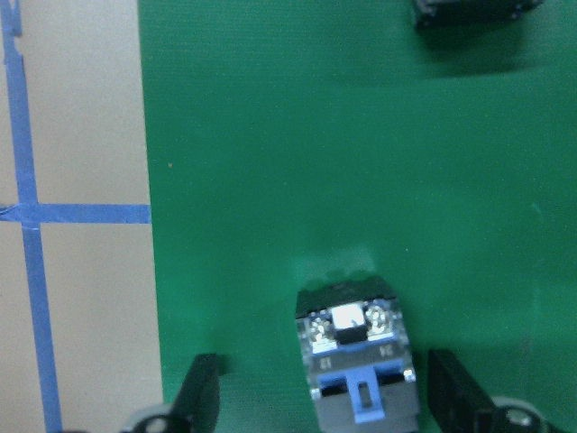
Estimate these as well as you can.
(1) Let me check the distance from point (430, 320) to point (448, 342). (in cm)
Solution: ~1.0 cm
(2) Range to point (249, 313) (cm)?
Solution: ~14.8 cm
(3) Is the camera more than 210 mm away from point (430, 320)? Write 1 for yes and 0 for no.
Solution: 0
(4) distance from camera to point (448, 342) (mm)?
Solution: ~147 mm
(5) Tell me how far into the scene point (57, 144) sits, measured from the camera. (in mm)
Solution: ~211 mm
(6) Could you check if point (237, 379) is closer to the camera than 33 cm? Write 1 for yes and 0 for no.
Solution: 1
